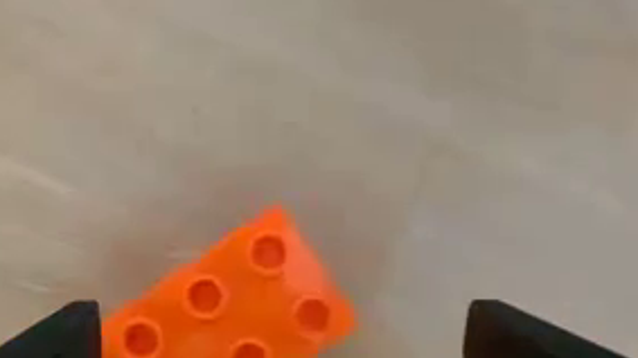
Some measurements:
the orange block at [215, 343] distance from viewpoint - 13.6 centimeters
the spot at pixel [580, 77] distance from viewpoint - 17.9 centimeters
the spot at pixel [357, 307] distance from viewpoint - 16.7 centimeters
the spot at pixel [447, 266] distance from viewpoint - 17.1 centimeters
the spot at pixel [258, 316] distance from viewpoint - 13.8 centimeters
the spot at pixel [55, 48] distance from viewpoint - 16.3 centimeters
